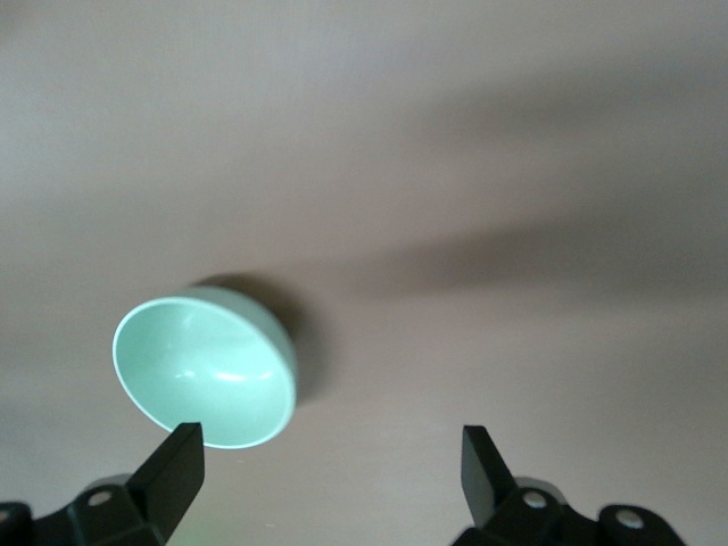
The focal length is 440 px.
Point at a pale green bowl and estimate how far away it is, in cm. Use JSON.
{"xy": [203, 355], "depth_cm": 34.7}
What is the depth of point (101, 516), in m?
0.10
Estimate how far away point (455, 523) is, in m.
0.41
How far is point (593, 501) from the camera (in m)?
0.37
